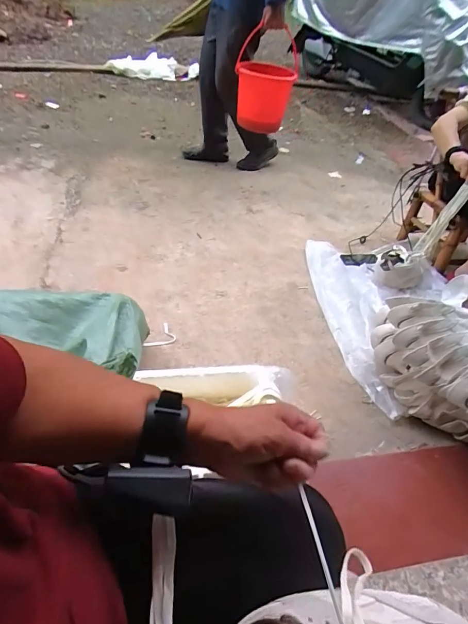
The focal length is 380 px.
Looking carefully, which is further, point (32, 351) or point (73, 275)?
point (73, 275)

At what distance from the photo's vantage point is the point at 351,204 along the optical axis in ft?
5.83

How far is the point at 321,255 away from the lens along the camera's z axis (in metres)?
1.46

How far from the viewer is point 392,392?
1.00 meters

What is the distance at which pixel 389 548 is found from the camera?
0.75 m

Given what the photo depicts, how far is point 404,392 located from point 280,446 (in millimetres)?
805

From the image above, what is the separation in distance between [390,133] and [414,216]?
1.15 m

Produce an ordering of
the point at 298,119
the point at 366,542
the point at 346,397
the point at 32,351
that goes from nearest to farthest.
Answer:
the point at 32,351
the point at 366,542
the point at 346,397
the point at 298,119

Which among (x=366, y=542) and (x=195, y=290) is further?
(x=195, y=290)

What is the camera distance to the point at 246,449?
31.8 centimetres

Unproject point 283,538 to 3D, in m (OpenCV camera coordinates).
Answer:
(0.048, 0.220, 0.365)

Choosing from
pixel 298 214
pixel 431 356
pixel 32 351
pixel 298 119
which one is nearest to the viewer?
pixel 32 351

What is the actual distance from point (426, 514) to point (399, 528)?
2.85 inches

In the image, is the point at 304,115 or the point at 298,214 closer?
the point at 298,214

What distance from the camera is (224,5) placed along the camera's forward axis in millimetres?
1385

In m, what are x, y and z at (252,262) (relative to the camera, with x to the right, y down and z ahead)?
(0.071, -0.185, 1.410)

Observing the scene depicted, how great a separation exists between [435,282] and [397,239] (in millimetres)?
293

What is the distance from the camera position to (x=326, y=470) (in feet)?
2.76

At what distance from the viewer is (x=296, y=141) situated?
2.23m

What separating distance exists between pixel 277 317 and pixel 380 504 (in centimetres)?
60.4

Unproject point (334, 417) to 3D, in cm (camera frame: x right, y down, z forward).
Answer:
(26.2, 27.5, 97.7)

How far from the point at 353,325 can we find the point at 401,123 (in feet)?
6.44

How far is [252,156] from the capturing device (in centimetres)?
192.8
